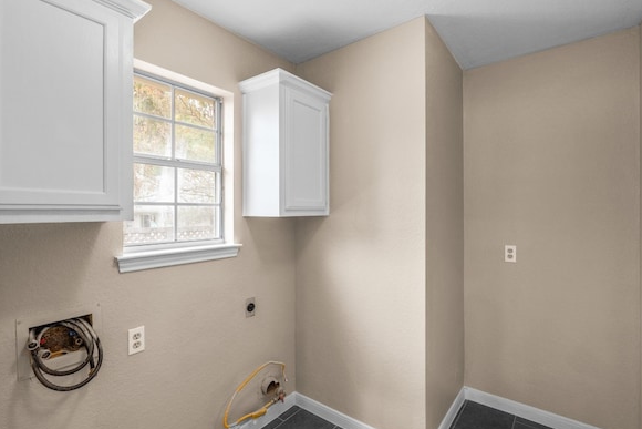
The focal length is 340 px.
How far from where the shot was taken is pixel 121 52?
4.20 ft

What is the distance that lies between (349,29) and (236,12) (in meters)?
0.64

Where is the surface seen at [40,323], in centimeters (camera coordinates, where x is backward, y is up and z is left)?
(-136, -41, 107)

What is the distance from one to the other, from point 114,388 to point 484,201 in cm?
243

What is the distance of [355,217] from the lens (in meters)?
2.17

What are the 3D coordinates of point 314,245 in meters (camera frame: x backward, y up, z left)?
(-2.37, -0.21, 0.04)

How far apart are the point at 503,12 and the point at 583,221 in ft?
4.37

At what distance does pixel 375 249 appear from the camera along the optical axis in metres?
2.08

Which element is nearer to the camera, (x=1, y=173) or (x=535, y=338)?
(x=1, y=173)

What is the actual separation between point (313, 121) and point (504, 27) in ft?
4.05

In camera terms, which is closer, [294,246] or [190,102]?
[190,102]

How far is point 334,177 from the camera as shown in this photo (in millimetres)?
2259

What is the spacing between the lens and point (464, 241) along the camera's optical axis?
253 centimetres

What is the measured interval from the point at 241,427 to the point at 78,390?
97 centimetres

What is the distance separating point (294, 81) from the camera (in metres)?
2.00

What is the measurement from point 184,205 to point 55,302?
2.34ft

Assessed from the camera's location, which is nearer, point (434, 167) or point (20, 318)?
point (20, 318)

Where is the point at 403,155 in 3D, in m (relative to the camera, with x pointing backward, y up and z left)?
(-1.96, 0.34, -0.48)

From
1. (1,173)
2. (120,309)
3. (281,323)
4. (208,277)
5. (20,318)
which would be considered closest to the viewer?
(1,173)

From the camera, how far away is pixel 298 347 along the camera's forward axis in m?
2.49

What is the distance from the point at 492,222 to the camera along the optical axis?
7.93 ft

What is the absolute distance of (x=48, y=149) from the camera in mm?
1120

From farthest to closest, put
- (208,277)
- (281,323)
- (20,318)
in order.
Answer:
1. (281,323)
2. (208,277)
3. (20,318)
